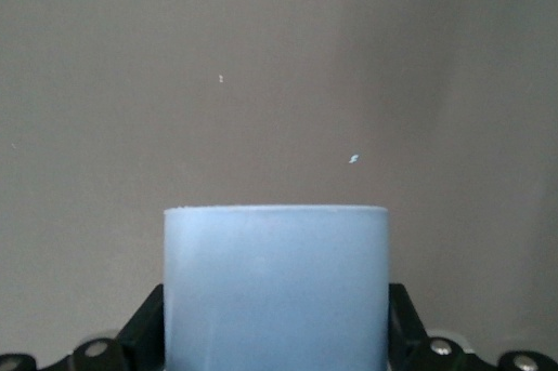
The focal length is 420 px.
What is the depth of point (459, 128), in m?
0.42
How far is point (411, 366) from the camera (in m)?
0.10
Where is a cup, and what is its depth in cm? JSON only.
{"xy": [276, 290], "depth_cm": 11.3}
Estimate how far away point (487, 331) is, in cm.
44.5
